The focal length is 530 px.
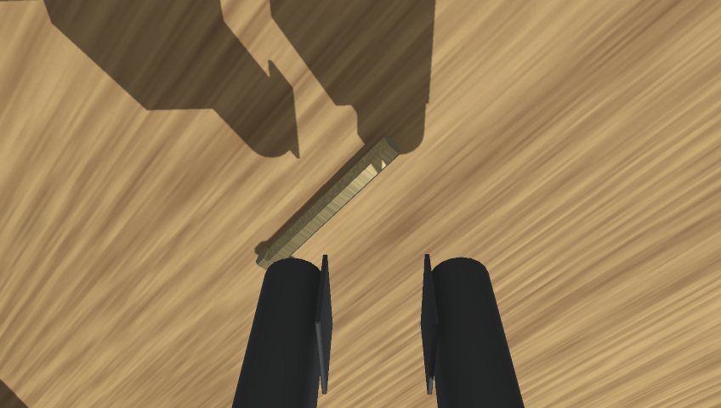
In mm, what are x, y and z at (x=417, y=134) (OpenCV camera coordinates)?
(16, -19, 145)

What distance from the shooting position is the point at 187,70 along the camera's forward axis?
134 millimetres

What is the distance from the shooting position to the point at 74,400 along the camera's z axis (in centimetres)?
22.1

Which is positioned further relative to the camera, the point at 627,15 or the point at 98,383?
the point at 98,383

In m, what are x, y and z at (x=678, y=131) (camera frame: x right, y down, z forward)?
(0.087, -0.020, 0.144)

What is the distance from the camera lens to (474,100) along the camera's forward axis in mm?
139

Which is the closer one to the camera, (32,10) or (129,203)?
(32,10)

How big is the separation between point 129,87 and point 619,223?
5.80 inches

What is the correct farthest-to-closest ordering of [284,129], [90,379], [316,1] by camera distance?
[90,379]
[284,129]
[316,1]

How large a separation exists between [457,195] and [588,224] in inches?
1.72

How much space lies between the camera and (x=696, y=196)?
0.157m

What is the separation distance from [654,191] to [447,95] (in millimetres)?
71

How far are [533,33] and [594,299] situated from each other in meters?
0.101

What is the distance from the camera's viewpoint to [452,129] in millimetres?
144

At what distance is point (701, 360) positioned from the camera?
203mm

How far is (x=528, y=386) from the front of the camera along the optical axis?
0.214 metres

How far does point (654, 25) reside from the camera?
0.416 ft

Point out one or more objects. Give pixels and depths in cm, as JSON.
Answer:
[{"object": "hex key", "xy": [331, 202], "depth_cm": 15.1}]
